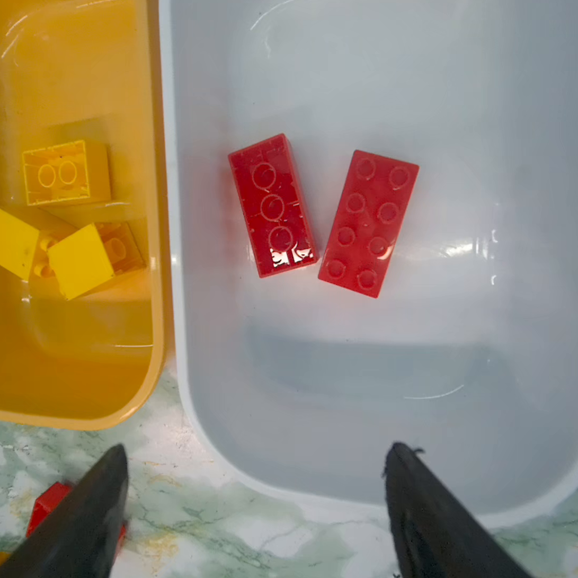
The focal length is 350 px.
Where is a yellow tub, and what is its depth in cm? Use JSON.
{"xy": [20, 46], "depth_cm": 24.0}
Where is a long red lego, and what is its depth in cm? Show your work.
Location: (380, 178)
Endpoints: (336, 213), (399, 232)
Size in the image = √((399 − 336)² + (232 − 213)²) = 66 px
Physical size ≈ 3.1 cm
Distance = focal length × physical size / size in the image = 350 × 3.1 / 66 = 16.4 cm
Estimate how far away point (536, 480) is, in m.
0.133
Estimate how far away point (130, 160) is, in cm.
22.7
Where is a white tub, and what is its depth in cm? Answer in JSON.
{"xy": [447, 61], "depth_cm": 17.7}
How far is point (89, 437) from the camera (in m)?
0.261
